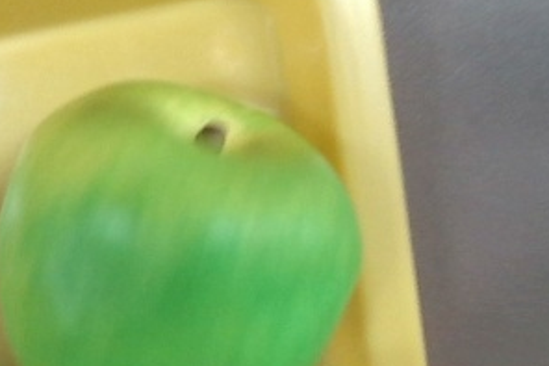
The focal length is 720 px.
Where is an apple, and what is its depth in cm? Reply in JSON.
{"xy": [173, 255], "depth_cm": 13.6}
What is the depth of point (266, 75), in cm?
19.5
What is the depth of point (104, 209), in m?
0.138
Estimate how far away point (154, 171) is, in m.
0.141
